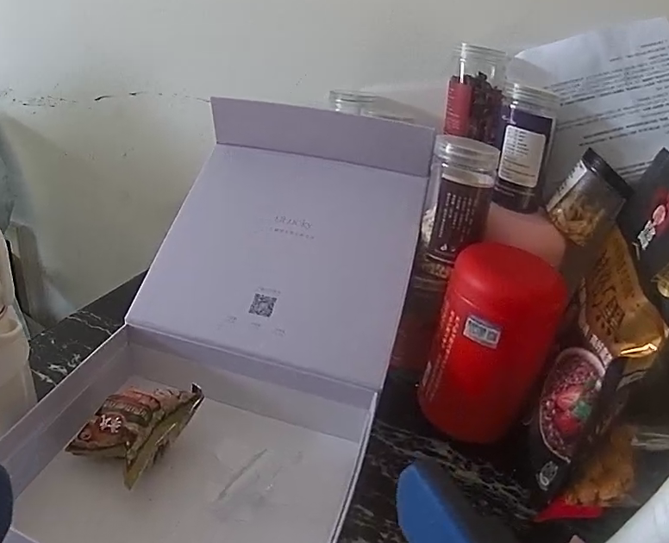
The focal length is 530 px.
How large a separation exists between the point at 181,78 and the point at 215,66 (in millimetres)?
59

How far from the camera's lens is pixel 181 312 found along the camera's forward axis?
0.436 meters

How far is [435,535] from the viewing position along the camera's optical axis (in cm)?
9.5

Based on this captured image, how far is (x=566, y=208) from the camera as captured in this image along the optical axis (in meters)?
0.477

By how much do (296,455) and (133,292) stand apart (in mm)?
309

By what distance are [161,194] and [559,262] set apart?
0.576 metres

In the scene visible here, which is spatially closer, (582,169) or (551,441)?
(551,441)

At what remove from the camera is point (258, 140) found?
538 mm

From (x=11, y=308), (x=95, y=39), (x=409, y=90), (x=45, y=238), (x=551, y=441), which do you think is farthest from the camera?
(x=45, y=238)

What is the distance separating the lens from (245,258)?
0.466 metres

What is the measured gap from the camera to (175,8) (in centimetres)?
65.0

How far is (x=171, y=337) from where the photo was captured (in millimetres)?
426

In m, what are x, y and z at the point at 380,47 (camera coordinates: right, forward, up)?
(0.065, 0.585, 0.260)

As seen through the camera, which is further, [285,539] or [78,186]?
[78,186]

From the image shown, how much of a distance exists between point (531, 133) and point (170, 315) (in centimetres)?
37.0

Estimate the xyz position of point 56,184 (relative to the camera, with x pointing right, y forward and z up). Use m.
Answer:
(-0.492, 0.854, 0.168)

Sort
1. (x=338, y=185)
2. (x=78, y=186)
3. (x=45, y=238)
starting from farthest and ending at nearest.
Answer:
(x=45, y=238) → (x=78, y=186) → (x=338, y=185)

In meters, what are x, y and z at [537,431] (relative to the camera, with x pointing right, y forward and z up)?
(0.178, 0.413, -0.127)

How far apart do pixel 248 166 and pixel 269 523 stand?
345 millimetres

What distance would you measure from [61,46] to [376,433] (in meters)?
0.762

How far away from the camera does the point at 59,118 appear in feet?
2.609

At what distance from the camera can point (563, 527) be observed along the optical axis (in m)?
0.372

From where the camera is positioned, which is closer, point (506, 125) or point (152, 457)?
point (152, 457)
